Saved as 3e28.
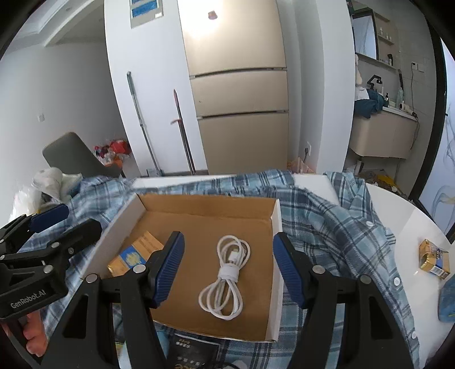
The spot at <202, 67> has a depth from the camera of 75.3 cm.
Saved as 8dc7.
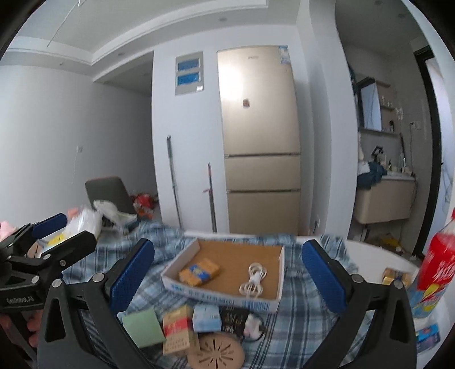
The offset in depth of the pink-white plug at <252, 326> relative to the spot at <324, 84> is -80.5 cm.
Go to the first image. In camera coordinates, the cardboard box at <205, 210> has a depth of 27.3 cm.
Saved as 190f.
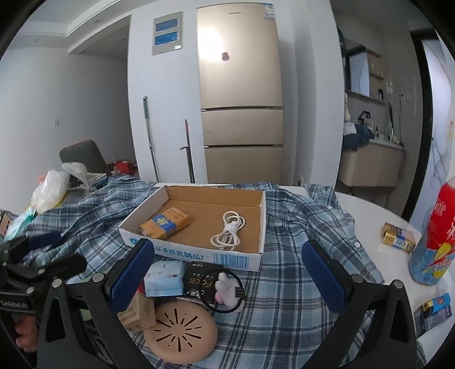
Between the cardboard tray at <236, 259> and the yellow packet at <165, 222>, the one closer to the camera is the cardboard tray.
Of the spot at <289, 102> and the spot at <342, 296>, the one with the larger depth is the spot at <289, 102>.
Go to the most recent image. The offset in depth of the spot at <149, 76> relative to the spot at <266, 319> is 121.4 cm.
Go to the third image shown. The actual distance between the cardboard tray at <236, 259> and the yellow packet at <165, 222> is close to 15.9 cm.
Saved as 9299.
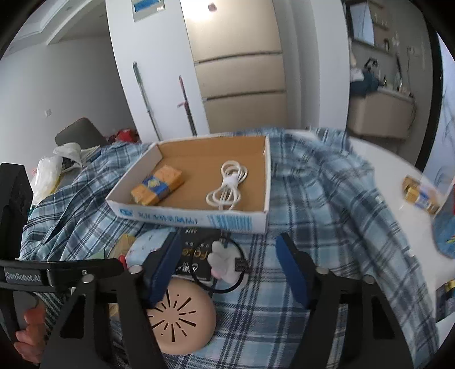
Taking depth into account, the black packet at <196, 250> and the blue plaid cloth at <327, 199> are 17.9 cm apart.
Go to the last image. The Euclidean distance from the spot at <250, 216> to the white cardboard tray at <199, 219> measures 6.0 cm.
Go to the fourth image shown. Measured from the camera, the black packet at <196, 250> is 16.9 cm away.
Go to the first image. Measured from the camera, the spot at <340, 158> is 107.5 cm away.
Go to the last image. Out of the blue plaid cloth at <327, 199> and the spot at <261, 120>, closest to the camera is the blue plaid cloth at <327, 199>.
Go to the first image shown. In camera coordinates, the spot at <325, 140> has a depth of 101.0 cm.
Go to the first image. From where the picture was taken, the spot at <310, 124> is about 115.4 cm away.
